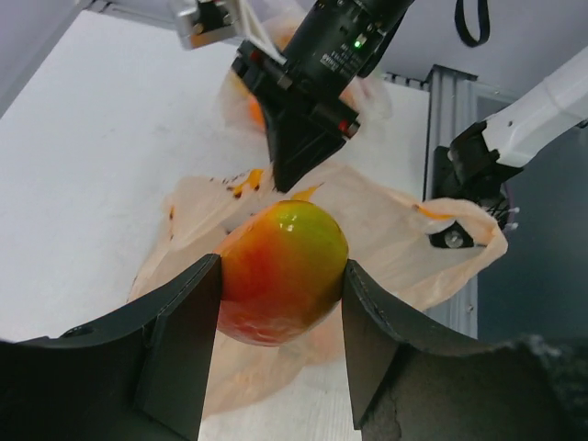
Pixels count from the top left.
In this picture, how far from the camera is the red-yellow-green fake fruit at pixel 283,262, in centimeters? Looks like 12.9 cm.
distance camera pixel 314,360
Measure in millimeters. I'd estimate 415 mm.
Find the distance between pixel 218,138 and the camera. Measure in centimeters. I'd say 60.5 cm.
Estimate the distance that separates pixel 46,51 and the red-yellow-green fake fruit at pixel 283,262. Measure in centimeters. Just about 75.1 cm.
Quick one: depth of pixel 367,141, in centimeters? The depth is 63.8 cm.
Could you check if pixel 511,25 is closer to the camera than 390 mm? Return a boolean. False
